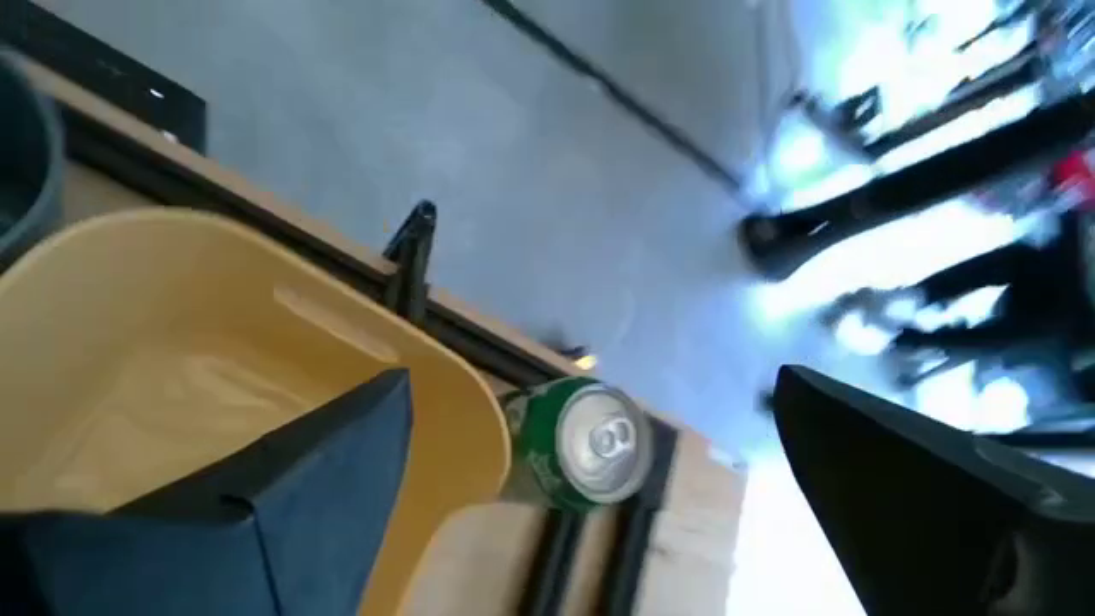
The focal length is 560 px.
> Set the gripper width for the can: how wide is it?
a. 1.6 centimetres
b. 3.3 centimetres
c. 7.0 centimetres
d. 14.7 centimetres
c.
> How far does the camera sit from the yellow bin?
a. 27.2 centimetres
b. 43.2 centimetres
a.
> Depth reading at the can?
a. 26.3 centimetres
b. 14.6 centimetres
a.
